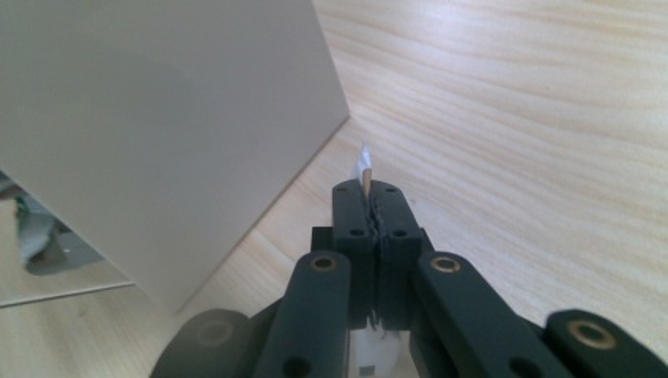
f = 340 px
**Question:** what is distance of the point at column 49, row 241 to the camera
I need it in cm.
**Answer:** Close to 11.1 cm.

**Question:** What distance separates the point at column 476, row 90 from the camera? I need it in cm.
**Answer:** I'd estimate 16.5 cm.

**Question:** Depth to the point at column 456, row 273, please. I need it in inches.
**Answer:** Roughly 2.7 in from the viewpoint.

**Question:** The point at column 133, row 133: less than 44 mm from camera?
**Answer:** No.

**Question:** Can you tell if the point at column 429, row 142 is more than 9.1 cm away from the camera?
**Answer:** Yes.

